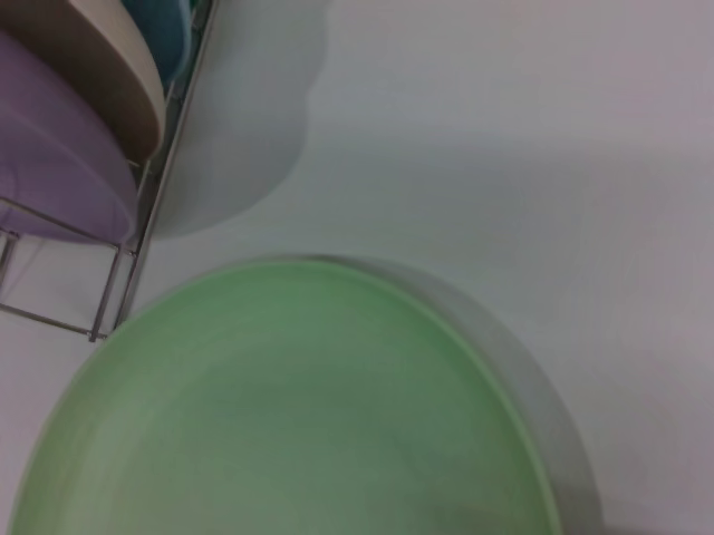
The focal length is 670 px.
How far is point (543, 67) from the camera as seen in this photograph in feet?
0.786

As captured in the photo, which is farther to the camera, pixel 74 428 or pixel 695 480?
pixel 74 428

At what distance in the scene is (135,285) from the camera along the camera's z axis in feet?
0.937

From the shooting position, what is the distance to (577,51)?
9.30 inches

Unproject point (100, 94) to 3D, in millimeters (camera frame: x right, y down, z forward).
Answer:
(-89, -59, 229)

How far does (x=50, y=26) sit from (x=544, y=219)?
0.162 metres

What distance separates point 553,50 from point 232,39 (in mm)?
145

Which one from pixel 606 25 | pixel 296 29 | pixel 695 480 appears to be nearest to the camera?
pixel 695 480

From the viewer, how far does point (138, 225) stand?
0.963 ft

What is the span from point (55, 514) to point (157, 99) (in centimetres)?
15.9

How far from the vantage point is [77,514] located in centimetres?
25.7

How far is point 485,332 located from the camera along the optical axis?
21.9cm

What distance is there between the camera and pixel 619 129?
222mm

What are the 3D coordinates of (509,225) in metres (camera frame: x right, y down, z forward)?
(0.049, -0.015, 0.227)

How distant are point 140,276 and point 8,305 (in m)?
0.054

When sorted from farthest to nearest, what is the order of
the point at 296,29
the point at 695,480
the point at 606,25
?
the point at 296,29
the point at 606,25
the point at 695,480

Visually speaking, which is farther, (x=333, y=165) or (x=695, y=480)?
(x=333, y=165)

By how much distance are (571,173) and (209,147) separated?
0.153m

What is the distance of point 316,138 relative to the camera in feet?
0.889

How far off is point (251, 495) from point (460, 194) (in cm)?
12.7

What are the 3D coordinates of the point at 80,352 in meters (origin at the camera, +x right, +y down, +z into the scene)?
(-0.120, 0.035, 0.288)

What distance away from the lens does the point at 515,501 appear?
19.8 centimetres

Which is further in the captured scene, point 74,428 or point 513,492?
point 74,428
